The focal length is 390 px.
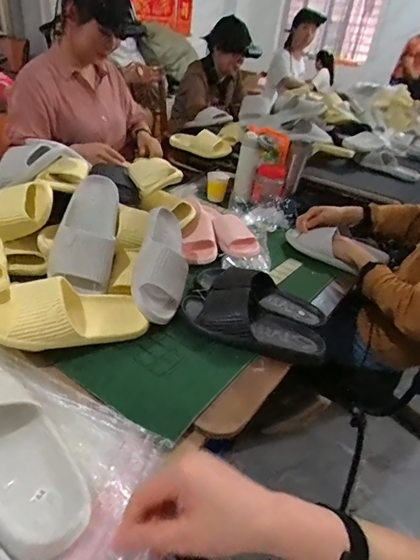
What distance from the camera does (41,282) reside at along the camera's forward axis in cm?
60.4

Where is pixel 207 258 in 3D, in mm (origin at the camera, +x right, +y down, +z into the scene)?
(-7, -51, 936)

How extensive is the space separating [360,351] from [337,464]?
53.8 cm

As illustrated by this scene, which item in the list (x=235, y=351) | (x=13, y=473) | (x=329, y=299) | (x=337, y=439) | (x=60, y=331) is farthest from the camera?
(x=337, y=439)

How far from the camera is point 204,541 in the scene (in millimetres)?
305

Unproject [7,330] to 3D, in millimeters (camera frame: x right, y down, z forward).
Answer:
(-291, 73, 562)

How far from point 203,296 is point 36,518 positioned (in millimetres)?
474

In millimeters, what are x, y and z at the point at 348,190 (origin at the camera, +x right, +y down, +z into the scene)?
(494, -320, 1401)

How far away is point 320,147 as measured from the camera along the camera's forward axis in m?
1.682

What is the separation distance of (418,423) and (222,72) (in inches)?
75.51

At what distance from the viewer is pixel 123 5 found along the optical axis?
1.314 metres

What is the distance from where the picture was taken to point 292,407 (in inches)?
48.92

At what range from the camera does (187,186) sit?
4.432 feet

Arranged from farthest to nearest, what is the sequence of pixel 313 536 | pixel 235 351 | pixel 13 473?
pixel 235 351 > pixel 13 473 > pixel 313 536

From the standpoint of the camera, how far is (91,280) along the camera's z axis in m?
0.697

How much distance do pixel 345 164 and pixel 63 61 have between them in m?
1.212

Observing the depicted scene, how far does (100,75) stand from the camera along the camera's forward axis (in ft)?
4.709

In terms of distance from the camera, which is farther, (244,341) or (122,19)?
(122,19)

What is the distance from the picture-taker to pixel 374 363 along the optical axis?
108.7cm

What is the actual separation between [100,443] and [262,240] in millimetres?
775

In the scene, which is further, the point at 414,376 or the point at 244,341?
the point at 414,376

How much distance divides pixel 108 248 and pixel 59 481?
0.414m

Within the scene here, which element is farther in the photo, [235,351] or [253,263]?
[253,263]
